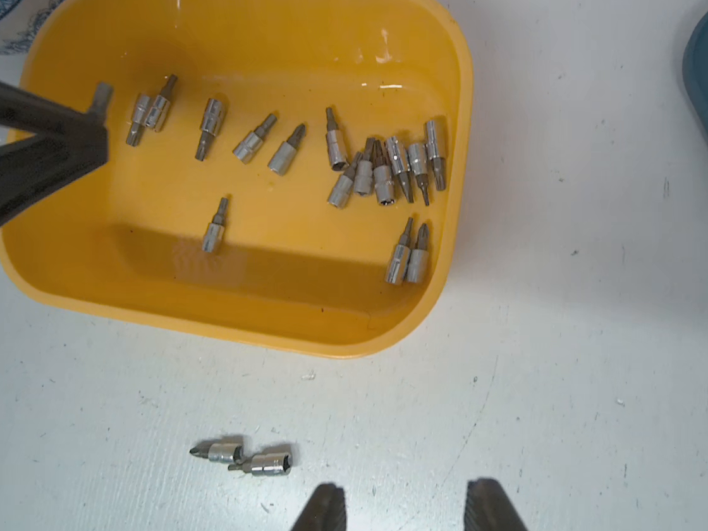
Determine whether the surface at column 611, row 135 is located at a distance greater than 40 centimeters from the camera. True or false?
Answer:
false
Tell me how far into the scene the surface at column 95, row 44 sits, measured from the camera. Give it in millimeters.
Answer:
From the lens, the surface at column 95, row 44 is about 258 millimeters away.
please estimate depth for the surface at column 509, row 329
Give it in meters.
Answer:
In this image, the depth of the surface at column 509, row 329 is roughly 0.23 meters.
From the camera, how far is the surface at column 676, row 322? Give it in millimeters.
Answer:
Measured from the camera, the surface at column 676, row 322 is 216 millimeters away.
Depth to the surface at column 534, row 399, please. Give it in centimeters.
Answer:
Measured from the camera, the surface at column 534, row 399 is 23 centimeters away.
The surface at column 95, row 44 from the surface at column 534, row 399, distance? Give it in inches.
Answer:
A string stretched from the surface at column 95, row 44 to the surface at column 534, row 399 would measure 13 inches.
